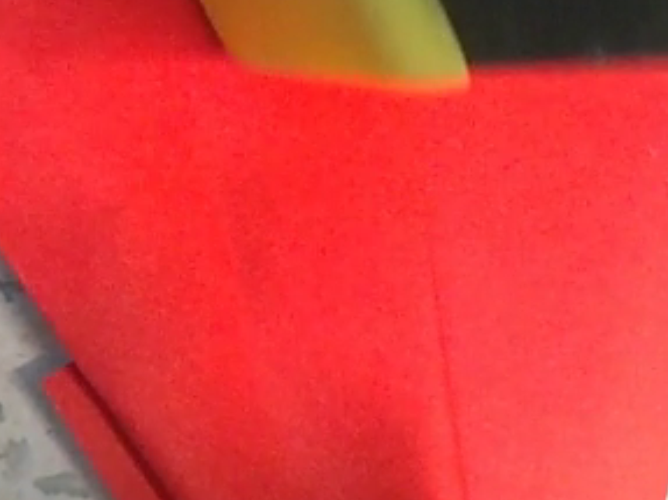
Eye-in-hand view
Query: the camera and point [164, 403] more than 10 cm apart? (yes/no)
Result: No.
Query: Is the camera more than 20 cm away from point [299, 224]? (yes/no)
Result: No.
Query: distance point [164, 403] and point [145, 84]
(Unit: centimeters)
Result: I get 3.0 cm.
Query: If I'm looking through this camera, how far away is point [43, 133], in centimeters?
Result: About 8.5 cm from the camera.
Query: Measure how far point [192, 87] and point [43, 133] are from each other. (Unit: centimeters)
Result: I get 1.4 cm.
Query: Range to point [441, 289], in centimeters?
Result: 9.8 cm or so.
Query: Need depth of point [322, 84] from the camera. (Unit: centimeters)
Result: Estimated at 9.5 cm.
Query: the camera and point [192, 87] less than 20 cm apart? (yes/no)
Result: Yes.
